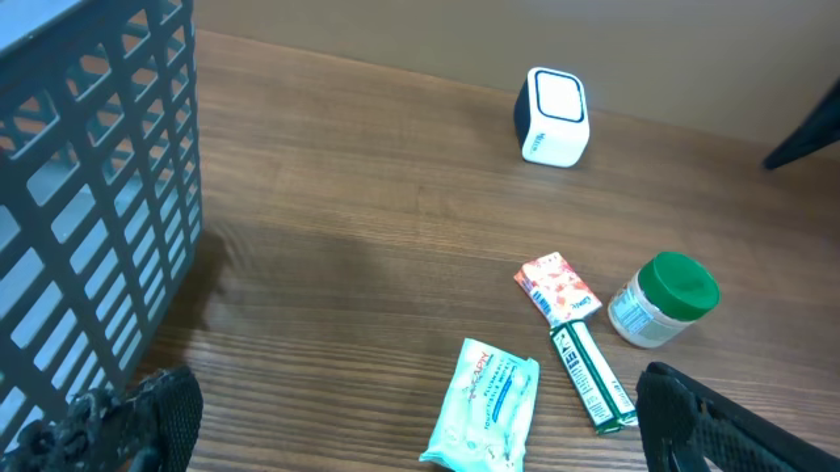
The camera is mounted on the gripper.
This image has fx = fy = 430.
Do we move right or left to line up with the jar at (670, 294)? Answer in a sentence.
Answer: From the hand's current position, the jar at (670, 294) is to the right.
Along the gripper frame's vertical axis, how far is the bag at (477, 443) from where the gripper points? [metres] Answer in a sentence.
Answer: The gripper's vertical error to the bag at (477, 443), expressed in its own frame, is 0.197 m down.
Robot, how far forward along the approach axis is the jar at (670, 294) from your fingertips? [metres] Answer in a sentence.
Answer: The along-axis distance from the fingertips to the jar at (670, 294) works out to 0.244 m.
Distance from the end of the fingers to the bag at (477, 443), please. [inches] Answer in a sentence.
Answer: From the end effector fingertips to the bag at (477, 443) it is 9.6 in.
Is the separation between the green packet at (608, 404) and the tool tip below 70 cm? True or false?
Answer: true
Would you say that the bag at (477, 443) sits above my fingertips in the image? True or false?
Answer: False.
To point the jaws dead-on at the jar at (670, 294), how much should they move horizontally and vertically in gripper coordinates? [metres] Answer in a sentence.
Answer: The alignment correction needed for the jar at (670, 294) in gripper coordinates is 0.219 m right and 0.138 m down.
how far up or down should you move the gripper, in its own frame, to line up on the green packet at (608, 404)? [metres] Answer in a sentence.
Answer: In the gripper's frame, the vertical correction needed to align with the green packet at (608, 404) is 0.211 m down.
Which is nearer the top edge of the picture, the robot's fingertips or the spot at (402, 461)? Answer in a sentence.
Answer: The robot's fingertips are nearer the top of the picture than the spot at (402, 461).
